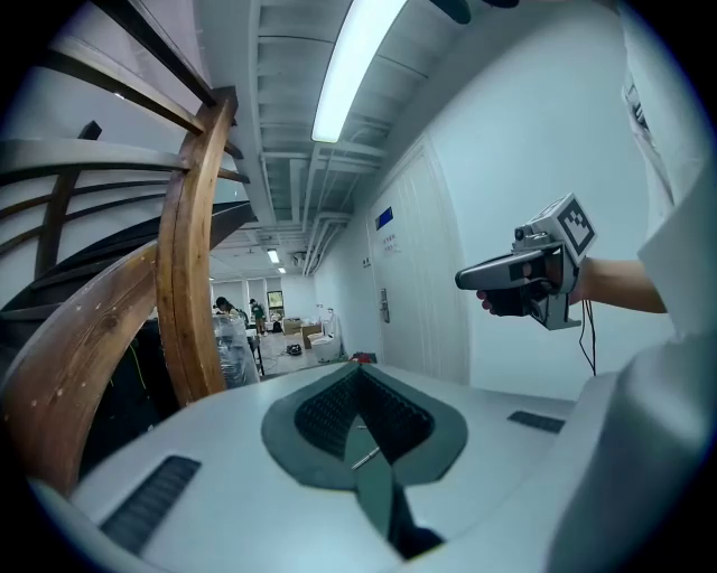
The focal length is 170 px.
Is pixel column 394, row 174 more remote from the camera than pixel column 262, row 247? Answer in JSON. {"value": false}
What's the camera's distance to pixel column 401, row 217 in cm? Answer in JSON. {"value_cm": 130}
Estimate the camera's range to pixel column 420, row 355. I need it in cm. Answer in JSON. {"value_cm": 123}
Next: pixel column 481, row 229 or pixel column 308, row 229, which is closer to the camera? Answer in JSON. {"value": "pixel column 481, row 229"}
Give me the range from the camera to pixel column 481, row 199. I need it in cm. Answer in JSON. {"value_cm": 68}
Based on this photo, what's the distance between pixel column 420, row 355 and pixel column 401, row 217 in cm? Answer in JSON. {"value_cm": 112}
